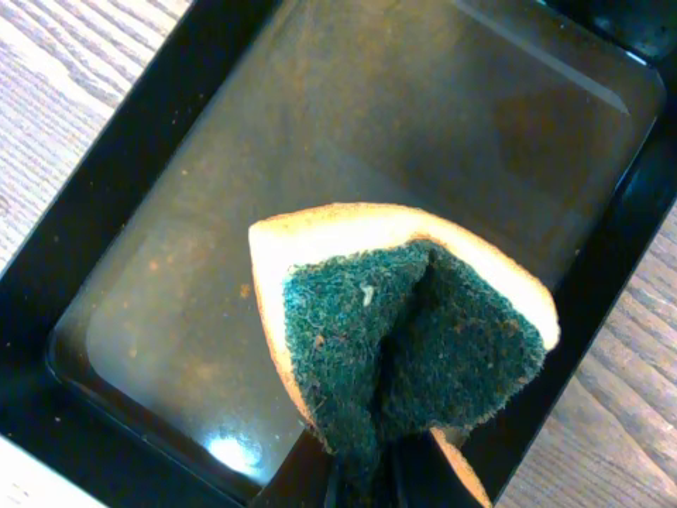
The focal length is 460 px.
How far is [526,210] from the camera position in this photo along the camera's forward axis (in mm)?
195

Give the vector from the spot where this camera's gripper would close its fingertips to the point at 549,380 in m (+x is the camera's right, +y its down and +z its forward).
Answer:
(0.071, 0.011, 0.065)

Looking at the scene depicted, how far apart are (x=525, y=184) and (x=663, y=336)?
0.090m

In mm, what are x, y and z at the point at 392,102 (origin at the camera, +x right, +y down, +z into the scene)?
(24, -67, 202)

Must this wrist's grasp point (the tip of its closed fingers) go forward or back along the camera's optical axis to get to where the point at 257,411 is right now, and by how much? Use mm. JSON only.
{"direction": "forward", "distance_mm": 100}

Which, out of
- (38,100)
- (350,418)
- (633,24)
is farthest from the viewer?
(38,100)

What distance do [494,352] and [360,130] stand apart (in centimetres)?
15.0

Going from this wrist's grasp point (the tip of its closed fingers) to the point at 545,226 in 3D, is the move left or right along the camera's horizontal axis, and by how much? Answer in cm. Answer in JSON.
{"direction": "right", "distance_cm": 8.5}

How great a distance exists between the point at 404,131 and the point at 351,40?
0.048 metres

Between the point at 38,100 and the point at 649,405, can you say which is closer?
the point at 649,405

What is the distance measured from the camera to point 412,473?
0.061 metres

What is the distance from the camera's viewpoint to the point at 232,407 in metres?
0.196

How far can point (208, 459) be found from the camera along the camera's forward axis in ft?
0.637

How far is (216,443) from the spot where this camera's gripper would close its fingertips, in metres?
0.123

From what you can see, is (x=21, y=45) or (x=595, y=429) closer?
(x=595, y=429)

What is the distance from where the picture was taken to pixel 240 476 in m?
0.193

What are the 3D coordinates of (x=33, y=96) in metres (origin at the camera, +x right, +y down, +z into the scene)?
(-0.139, -0.072, 0.216)

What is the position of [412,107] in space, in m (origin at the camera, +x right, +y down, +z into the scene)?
(0.033, -0.065, 0.201)

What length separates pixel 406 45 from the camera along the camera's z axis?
8.02 inches

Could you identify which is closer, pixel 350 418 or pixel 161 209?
pixel 350 418

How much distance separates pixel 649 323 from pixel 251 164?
0.188 metres

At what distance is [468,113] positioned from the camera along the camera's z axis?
0.199m

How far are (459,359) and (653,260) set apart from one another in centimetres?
17.2

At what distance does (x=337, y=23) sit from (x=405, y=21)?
0.031 meters

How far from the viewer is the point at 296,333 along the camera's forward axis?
0.069 metres

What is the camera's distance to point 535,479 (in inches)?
7.46

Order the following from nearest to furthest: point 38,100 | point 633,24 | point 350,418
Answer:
point 350,418 → point 633,24 → point 38,100
